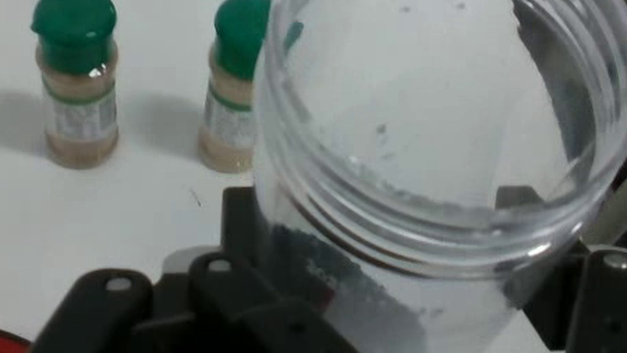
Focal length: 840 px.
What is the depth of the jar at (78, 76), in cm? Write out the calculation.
Actual size ≈ 3.3 cm
Edges: (42, 78), (115, 75)
Size in the image = sqrt((115 - 42)^2 + (78 - 75)^2) = 73 px
Depth = focal length * actual size / size in the image = 840 * 3.3 / 73 = 38.0 cm
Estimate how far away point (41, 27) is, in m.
0.366
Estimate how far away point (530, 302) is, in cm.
16.0
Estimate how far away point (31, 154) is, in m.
0.443
